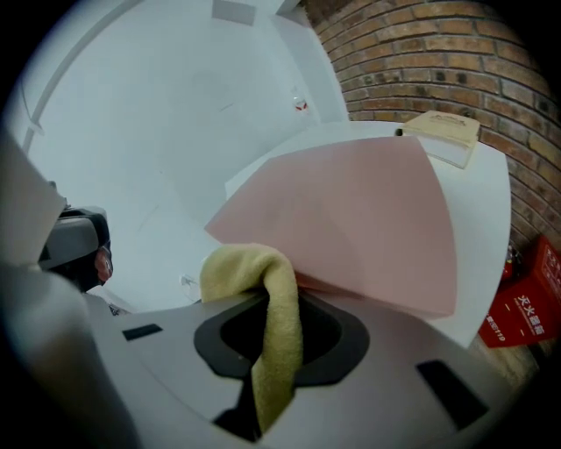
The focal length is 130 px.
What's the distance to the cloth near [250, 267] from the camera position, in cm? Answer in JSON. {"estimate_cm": 9.3}
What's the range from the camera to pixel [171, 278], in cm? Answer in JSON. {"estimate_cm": 85.5}
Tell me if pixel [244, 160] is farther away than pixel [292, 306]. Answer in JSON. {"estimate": true}
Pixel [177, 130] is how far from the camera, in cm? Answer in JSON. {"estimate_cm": 47.4}
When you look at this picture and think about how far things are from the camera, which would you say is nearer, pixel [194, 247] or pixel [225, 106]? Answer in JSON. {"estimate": "pixel [225, 106]"}
